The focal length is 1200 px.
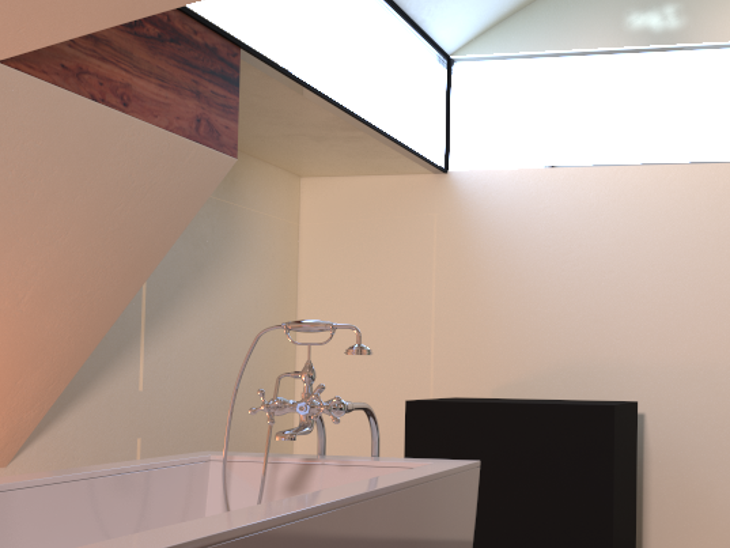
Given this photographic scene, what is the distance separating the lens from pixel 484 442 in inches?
191

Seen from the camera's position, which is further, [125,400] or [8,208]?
[125,400]

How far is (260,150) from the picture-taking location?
5.71m

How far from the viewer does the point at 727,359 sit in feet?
18.5

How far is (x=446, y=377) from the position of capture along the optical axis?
6080 millimetres

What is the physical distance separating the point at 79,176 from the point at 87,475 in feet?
2.99

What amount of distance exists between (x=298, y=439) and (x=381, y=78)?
2.02 m

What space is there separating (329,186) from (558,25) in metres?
1.44

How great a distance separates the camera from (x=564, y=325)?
5.90 metres

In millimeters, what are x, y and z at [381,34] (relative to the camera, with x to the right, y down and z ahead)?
(76, -1053, 5377)

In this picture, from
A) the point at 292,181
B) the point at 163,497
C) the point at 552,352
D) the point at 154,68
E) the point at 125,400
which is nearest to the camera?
the point at 163,497

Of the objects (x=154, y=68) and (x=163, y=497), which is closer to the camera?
(x=163, y=497)

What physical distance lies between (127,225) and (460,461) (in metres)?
1.24

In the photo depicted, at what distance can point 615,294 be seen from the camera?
584 centimetres

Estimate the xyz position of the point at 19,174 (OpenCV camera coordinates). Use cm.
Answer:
(-85, -24, 307)

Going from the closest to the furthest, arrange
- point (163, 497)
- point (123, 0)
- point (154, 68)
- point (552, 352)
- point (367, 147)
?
point (123, 0) < point (163, 497) < point (154, 68) < point (367, 147) < point (552, 352)

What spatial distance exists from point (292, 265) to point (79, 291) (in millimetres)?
2720

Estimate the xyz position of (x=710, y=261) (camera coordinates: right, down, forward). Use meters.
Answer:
(1.66, -0.06, 5.70)

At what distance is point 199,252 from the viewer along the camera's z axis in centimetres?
535

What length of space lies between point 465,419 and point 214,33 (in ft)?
6.39

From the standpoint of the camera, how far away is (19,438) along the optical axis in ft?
13.1

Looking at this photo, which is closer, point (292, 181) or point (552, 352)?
point (552, 352)

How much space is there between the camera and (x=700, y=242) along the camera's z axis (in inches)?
225
